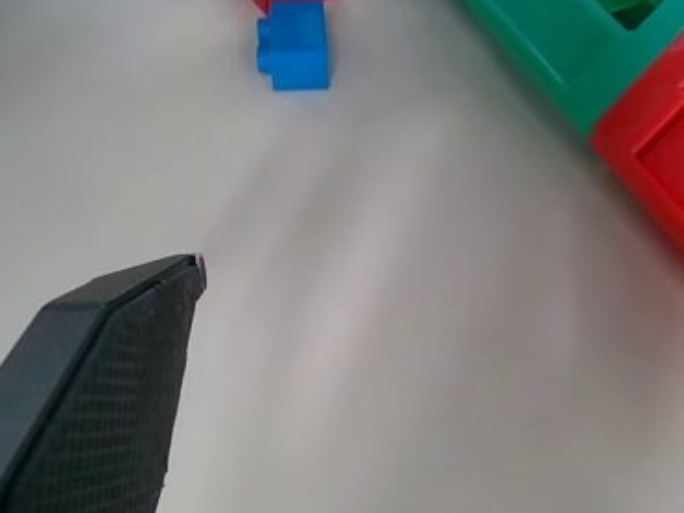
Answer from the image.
true width of the small blue block at (294,35) (cm): 2.2
distance from camera to the small blue block at (294,35) (cm): 24.1
